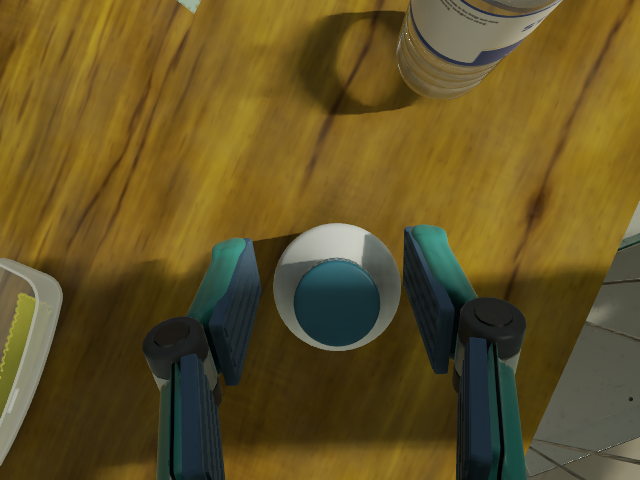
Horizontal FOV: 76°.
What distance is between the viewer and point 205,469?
7.4cm

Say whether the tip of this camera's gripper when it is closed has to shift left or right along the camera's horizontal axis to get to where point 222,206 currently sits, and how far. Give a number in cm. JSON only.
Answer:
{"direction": "left", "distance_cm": 7.1}

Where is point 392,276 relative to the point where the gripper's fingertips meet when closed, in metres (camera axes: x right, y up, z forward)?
(0.025, 0.000, 0.021)

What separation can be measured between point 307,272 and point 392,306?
0.05 meters

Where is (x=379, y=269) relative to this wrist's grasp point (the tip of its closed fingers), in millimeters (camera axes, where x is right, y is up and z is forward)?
(19, 3, 17)

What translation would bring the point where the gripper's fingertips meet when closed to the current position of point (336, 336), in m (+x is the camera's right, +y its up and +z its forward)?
(0.002, -0.016, -0.009)

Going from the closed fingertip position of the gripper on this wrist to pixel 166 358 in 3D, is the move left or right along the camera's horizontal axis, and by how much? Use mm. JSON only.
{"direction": "left", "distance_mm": 39}

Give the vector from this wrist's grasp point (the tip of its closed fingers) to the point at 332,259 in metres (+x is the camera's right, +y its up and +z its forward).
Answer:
(0.001, 0.007, 0.000)

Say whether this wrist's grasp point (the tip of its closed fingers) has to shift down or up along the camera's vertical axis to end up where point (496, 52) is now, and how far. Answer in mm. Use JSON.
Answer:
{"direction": "up", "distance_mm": 105}

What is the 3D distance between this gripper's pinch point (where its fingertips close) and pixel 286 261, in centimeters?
2.9

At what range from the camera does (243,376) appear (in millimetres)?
284

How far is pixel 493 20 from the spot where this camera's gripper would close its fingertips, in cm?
12.9

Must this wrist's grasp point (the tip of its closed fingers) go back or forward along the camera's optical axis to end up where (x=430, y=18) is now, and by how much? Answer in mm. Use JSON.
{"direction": "forward", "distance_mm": 56}

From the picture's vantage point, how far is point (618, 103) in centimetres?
27.1

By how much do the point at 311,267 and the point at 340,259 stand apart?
10 millimetres

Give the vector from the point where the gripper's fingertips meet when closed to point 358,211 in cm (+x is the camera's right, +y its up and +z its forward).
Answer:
(2.3, 3.3, 14.3)

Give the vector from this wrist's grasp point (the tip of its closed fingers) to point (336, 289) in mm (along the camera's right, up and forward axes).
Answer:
(2, -1, -10)

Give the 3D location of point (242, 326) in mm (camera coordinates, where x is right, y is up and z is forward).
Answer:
(-23, -26, 122)

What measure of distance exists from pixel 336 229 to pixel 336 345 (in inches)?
1.94

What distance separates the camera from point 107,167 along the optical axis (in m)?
0.29
